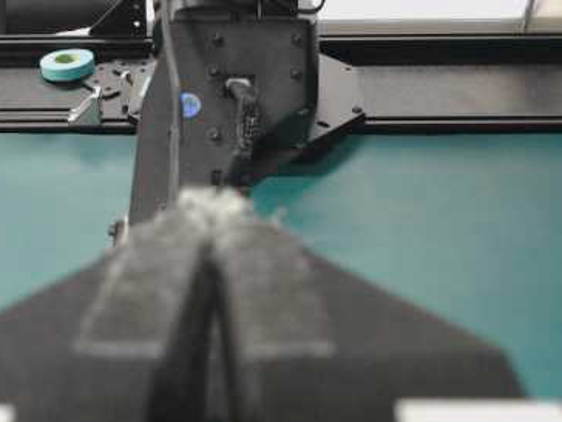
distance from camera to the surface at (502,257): 66.3 centimetres.
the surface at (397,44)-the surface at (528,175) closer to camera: The surface at (528,175).
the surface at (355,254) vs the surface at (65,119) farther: The surface at (65,119).
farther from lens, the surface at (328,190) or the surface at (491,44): The surface at (491,44).
